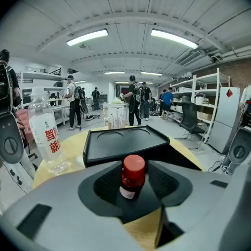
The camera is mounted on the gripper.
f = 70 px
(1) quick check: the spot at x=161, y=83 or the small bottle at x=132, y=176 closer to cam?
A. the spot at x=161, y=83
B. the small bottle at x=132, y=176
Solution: B. the small bottle at x=132, y=176
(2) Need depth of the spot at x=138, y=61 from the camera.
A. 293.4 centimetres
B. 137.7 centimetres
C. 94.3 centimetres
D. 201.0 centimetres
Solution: A. 293.4 centimetres
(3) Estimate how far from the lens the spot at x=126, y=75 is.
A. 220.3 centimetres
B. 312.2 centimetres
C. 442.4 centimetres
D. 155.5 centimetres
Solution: C. 442.4 centimetres
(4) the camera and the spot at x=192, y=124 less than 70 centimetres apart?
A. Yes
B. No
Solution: B. No
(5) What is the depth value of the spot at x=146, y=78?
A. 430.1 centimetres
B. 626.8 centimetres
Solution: A. 430.1 centimetres
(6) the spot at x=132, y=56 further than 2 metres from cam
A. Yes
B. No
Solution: A. Yes
